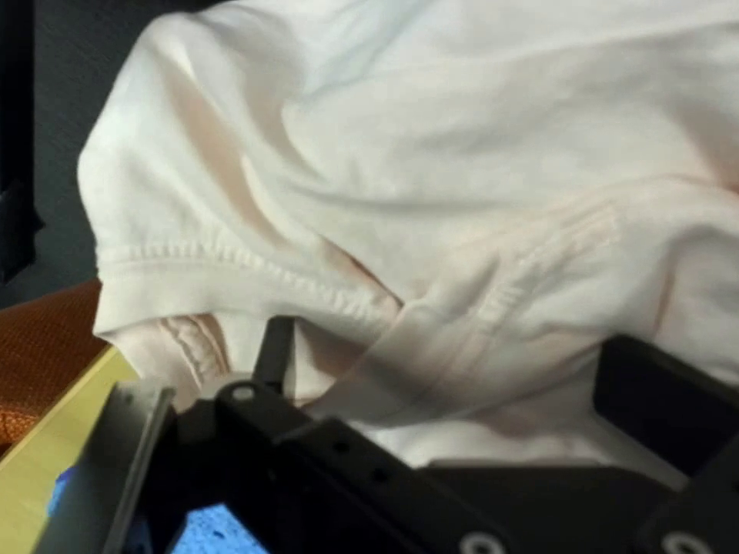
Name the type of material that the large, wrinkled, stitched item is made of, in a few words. Fabric or cloth
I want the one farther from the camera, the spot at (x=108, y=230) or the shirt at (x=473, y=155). the spot at (x=108, y=230)
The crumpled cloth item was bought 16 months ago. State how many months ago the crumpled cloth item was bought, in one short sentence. The crumpled cloth item was bought 16 months ago.
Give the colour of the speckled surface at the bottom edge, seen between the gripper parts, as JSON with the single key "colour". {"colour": "blue"}
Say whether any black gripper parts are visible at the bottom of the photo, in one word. Yes
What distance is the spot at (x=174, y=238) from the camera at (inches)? 6.2 inches
